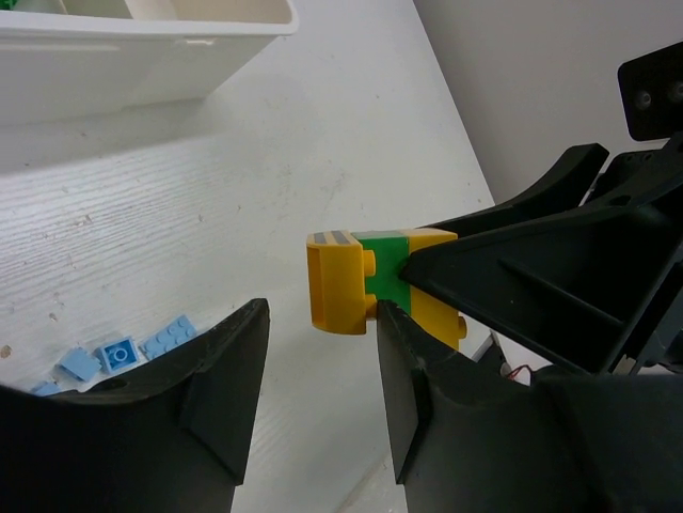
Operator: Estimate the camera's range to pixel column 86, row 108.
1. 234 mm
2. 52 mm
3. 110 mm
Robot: 1
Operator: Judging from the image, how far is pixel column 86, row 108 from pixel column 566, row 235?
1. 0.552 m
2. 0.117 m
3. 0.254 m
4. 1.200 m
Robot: 3
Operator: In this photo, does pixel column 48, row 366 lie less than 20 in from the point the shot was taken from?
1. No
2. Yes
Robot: 2
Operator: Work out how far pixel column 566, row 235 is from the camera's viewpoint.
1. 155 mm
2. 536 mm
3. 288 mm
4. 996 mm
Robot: 1
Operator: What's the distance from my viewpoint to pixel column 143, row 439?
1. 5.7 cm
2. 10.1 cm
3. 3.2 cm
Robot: 1
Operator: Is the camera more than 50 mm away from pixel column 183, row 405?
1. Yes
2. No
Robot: 1
